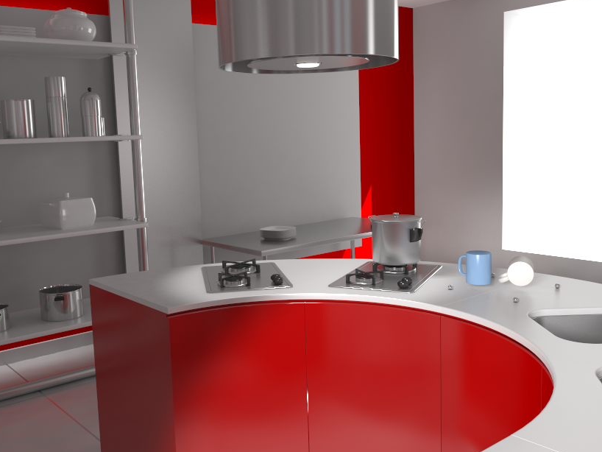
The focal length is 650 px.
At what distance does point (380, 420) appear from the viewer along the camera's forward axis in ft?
7.10

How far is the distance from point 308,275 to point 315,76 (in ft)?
10.4

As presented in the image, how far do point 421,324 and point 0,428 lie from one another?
2.33 meters

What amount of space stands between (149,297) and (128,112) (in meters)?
2.30

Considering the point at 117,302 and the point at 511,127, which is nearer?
the point at 117,302

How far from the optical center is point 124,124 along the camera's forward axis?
164 inches

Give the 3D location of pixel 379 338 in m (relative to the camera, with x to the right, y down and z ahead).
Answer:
(0.25, 0.36, 2.12)

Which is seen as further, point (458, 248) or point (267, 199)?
point (458, 248)

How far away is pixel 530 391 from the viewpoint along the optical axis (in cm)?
163

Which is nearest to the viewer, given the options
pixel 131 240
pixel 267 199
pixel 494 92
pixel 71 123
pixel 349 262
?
pixel 349 262

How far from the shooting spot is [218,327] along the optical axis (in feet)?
7.01

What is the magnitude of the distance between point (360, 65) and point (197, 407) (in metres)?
1.43

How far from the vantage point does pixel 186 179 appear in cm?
451

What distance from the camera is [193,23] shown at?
451 cm

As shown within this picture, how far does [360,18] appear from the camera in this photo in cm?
206

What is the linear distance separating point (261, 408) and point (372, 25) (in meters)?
1.32

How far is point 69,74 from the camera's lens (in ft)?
13.0

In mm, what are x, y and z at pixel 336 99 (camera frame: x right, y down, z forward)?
(299, -1066, 5475)

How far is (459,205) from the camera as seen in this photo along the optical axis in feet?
20.7

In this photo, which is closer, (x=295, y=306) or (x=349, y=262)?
(x=295, y=306)

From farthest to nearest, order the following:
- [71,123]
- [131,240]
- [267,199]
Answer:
[267,199] → [131,240] → [71,123]

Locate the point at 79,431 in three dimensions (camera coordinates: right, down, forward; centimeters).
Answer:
(-108, 101, 317)

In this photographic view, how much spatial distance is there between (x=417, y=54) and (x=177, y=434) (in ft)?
17.1
